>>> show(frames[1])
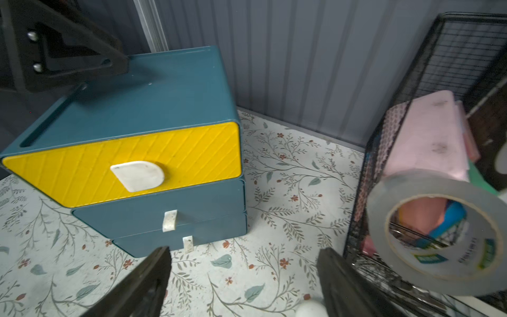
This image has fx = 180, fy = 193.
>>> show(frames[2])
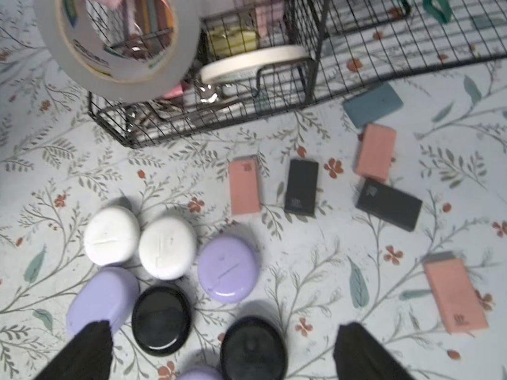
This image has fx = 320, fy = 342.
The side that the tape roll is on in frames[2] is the left.
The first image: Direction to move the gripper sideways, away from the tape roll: left.
